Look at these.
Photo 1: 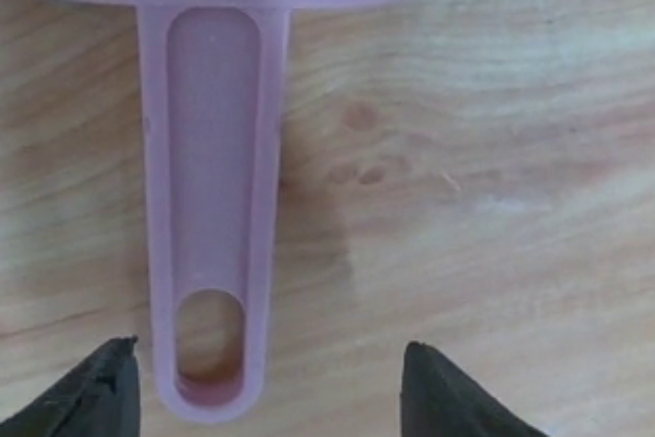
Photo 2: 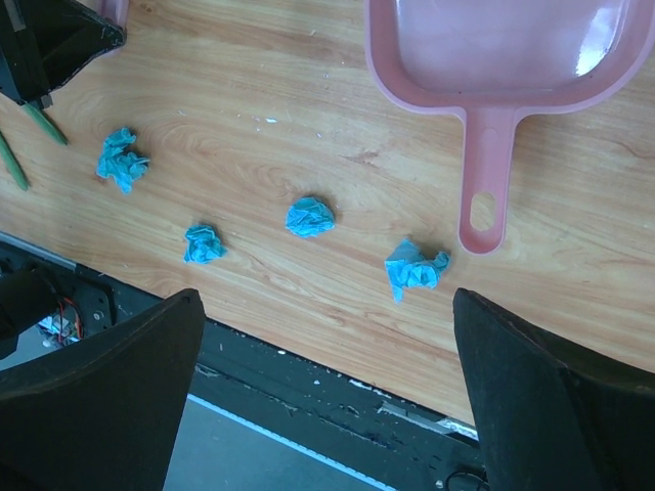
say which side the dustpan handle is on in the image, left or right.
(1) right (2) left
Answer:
1
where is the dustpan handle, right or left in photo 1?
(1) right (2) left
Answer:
2
